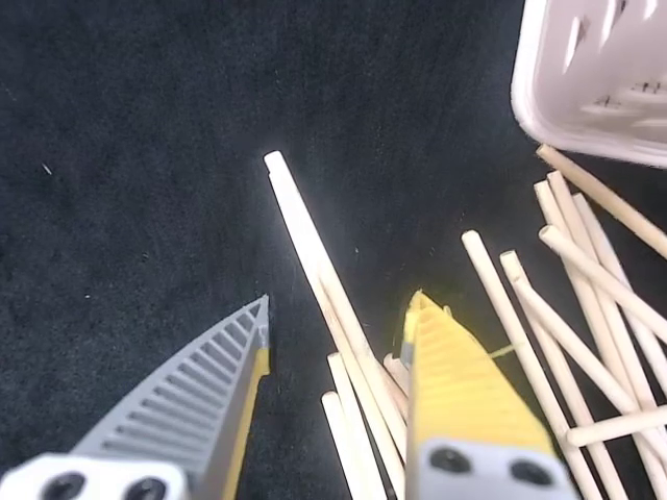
### Estimate depth: the surface at (x=376, y=199). Give it in cm. Format: JSON
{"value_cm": 16.2}

### does the surface at (x=612, y=415) sit further than 7 cm away from the lens
Format: JSON
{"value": true}

### Is the camera more than 30 cm away from the surface at (x=231, y=198)? Format: JSON
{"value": false}

### Is the surface at (x=641, y=399) at less than 9 cm from the camera? Format: JSON
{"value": false}

